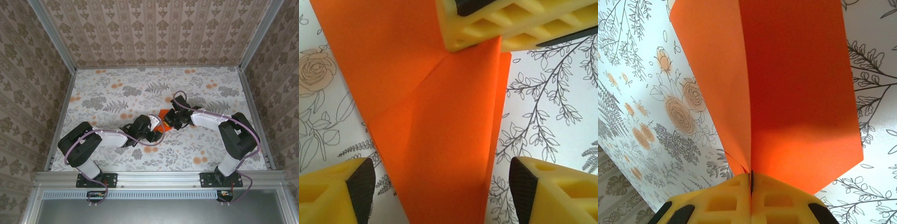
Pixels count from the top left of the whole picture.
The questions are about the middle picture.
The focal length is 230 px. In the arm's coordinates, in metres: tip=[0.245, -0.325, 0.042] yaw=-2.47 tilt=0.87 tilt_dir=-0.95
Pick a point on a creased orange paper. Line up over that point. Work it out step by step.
Creased orange paper: pixel (424, 120)
Going straight down, the gripper lands at: (440, 170)
Offset right in the picture ≈ -0.009 m
Offset up in the picture ≈ 0.025 m
Picture right, in the arm's axes = (cos(yaw), sin(yaw)) = (cos(-2.47), sin(-2.47)) = (-0.783, -0.622)
Picture up, in the arm's axes = (-sin(yaw), cos(yaw)) = (0.622, -0.783)
Move = offset right × picture right + offset up × picture up = -0.009 × (-0.783, -0.622) + 0.025 × (0.622, -0.783) = (0.023, -0.014) m
New position = tip + move = (0.245, -0.325) + (0.023, -0.014) = (0.268, -0.339) m
Distance to move = √(0.023² + (-0.014)²) = 0.027 m
Lined up to begin with (within 0.02 m)? 0.027 ≥ 0.02, so no
